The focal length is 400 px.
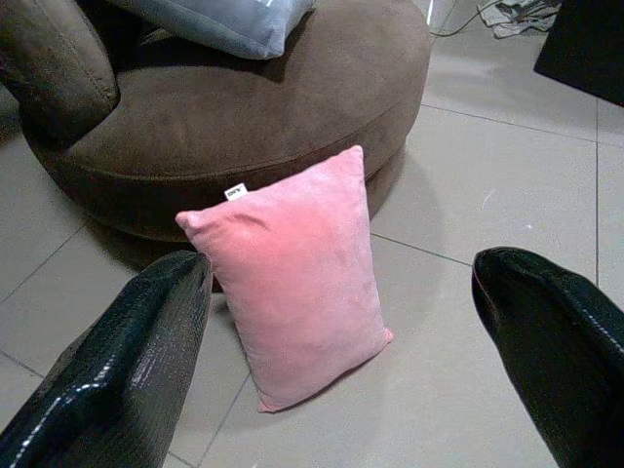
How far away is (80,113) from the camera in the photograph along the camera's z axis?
59.1 centimetres

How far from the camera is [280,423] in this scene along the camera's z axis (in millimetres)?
685

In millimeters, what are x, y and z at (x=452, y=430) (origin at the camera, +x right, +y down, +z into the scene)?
(245, 342, 671)

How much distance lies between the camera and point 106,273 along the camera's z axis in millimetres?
913

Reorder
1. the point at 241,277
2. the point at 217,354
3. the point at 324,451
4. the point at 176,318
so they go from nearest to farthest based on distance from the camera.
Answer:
the point at 176,318 → the point at 241,277 → the point at 324,451 → the point at 217,354

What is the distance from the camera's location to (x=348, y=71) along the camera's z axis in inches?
25.53

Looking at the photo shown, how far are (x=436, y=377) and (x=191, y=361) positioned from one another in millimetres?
732

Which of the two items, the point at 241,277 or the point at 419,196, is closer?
the point at 241,277

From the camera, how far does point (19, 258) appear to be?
94.9 cm

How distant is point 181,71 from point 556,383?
2.288 ft

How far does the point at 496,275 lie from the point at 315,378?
60.0 cm

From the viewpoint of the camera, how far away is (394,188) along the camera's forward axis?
1.03 meters

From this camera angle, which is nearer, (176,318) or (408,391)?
(176,318)

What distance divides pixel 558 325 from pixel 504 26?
1.83 metres

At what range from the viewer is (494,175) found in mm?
1048

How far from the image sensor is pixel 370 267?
0.64 metres

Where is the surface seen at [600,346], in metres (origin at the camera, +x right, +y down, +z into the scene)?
(0.046, 0.019, 0.062)

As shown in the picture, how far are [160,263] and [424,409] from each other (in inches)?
28.40

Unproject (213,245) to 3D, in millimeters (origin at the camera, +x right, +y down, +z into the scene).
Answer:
(-129, 22, 538)

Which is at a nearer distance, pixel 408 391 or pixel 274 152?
pixel 274 152

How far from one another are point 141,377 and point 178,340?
0.02m

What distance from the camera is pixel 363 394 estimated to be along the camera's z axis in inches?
28.15

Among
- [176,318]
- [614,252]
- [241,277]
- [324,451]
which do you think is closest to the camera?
[176,318]
